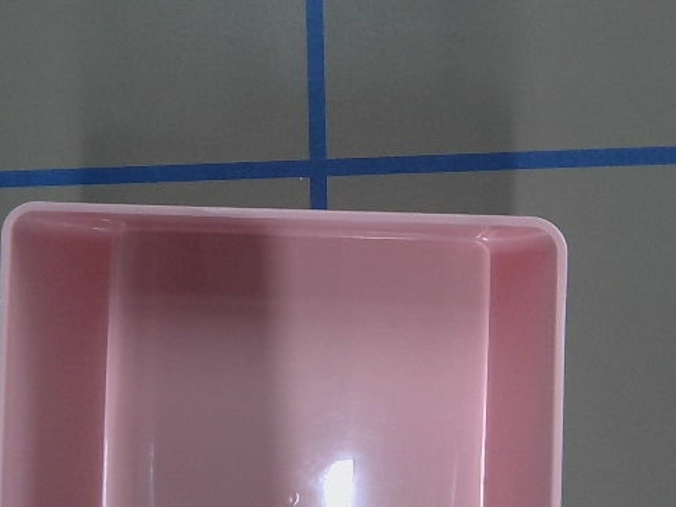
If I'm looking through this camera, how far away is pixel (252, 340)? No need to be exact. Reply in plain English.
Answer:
The camera is 0.38 m from pixel (252, 340).
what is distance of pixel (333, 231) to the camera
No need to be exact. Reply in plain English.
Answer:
Close to 0.37 m.
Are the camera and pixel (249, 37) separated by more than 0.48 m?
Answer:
no
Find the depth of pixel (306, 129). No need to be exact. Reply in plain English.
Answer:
Its depth is about 0.38 m.
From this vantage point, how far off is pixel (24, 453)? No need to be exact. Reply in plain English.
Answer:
It's roughly 0.31 m from the lens.
